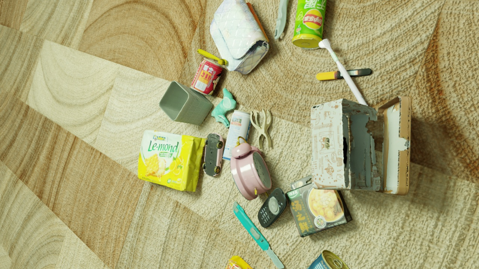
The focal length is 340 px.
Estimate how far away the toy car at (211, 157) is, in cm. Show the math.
Endpoints: (216, 133), (210, 176)
Physical size ~ 12.0 cm
Apparent size = sqrt((216 - 210)**2 + (176 - 133)**2) = 43 px
Distance from the camera = focal length * physical size / apparent size = 340 * 12.0 / 43 = 94.9 cm
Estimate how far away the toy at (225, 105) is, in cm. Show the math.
Endpoints: (230, 92), (216, 121)
Physical size ~ 8.9 cm
Apparent size = sqrt((230 - 216)**2 + (121 - 92)**2) = 32 px
Distance from the camera = focal length * physical size / apparent size = 340 * 8.9 / 32 = 94.6 cm
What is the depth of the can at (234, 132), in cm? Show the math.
Endpoints: (240, 111), (229, 160)
Physical size ~ 13.3 cm
Apparent size = sqrt((240 - 229)**2 + (160 - 111)**2) = 50 px
Distance from the camera = focal length * physical size / apparent size = 340 * 13.3 / 50 = 90.4 cm
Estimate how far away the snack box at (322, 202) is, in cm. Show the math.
Endpoints: (308, 175), (328, 228)
Physical size ~ 12.6 cm
Apparent size = sqrt((328 - 308)**2 + (228 - 175)**2) = 57 px
Distance from the camera = focal length * physical size / apparent size = 340 * 12.6 / 57 = 75.2 cm
